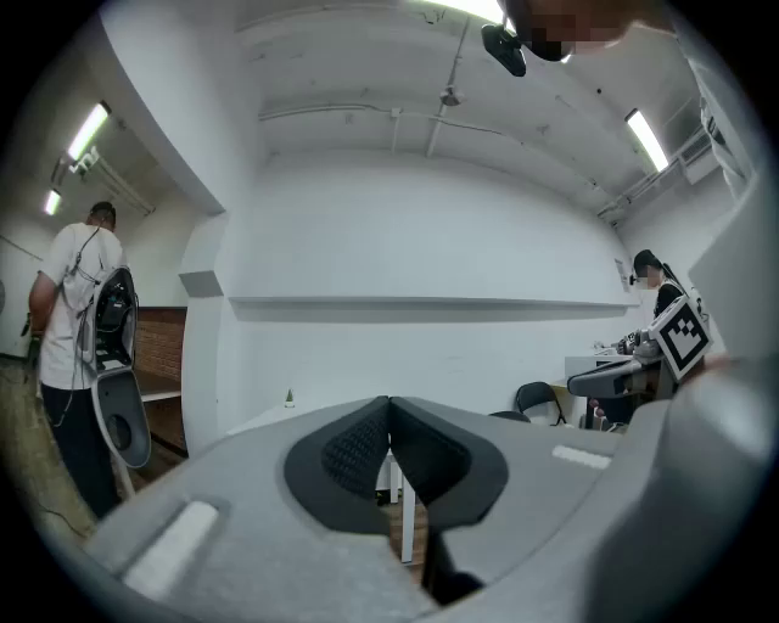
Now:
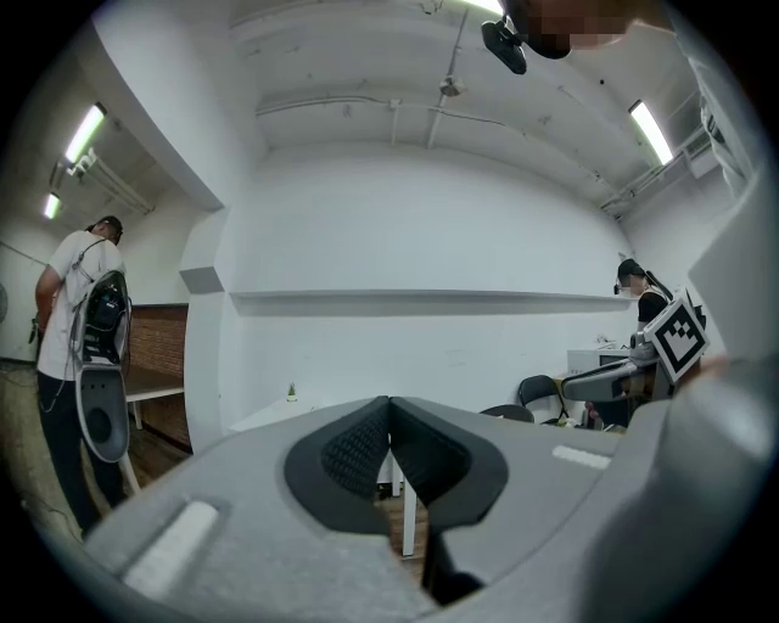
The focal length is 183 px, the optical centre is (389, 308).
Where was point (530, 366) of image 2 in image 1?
[527, 373]
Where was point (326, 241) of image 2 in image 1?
[326, 247]
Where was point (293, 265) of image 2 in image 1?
[293, 271]
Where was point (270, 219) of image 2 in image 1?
[271, 224]
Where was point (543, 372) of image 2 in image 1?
[540, 379]
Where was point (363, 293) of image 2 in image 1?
[362, 300]
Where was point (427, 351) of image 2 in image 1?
[426, 357]
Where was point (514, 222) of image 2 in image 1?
[511, 230]
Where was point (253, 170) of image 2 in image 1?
[255, 175]
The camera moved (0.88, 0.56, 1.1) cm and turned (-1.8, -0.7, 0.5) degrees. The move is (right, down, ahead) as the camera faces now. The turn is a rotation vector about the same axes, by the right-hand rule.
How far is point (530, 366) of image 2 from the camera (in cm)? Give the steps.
Match in image 1: (527, 373)
Lens distortion: too large to triangulate
Depth by eye: about 135.5 cm
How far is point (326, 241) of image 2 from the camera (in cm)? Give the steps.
Match in image 1: (326, 247)
Lens distortion: small
With the camera's turn undone = (326, 247) rotated by (1.8, 0.7, -0.5) degrees = (327, 241)
Disparity in x = 327 - 326 = 1 px, too small to triangulate
Depth by eye: about 124.9 cm
